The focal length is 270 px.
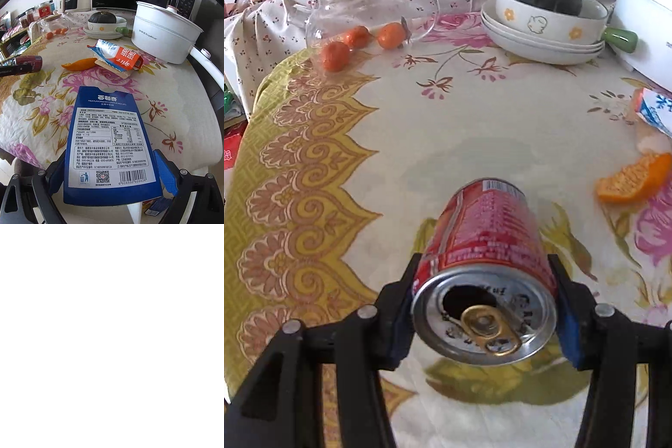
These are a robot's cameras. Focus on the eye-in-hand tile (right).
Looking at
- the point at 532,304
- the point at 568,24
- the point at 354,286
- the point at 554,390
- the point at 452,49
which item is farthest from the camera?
the point at 452,49

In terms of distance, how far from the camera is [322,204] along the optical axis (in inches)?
7.57

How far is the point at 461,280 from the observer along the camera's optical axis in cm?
8.1

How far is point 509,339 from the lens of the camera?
8.5 centimetres

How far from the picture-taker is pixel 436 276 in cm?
8.2

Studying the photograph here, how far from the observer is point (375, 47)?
0.294 meters

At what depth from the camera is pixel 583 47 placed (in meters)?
0.224

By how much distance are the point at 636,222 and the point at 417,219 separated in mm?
168

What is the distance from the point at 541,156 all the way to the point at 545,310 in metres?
0.154

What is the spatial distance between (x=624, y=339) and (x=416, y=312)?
0.219ft

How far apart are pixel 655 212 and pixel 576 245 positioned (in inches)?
3.43

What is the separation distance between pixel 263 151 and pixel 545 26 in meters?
0.333

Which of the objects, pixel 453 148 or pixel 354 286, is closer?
pixel 354 286

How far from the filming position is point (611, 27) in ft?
0.691

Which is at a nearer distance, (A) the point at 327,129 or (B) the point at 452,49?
(A) the point at 327,129

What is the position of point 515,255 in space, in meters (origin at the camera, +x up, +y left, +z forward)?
(-0.010, -0.022, 0.084)

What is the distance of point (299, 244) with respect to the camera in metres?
0.178

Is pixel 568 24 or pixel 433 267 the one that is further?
pixel 568 24

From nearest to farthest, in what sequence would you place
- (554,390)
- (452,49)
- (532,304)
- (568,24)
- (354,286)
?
(532,304), (554,390), (354,286), (568,24), (452,49)

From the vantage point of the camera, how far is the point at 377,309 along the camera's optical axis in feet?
0.272

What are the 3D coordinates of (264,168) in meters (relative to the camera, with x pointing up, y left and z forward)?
(0.047, 0.184, 0.214)

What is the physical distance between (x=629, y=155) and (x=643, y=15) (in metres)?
0.210

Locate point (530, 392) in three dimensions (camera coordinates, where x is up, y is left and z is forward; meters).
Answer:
(-0.100, -0.044, 0.127)
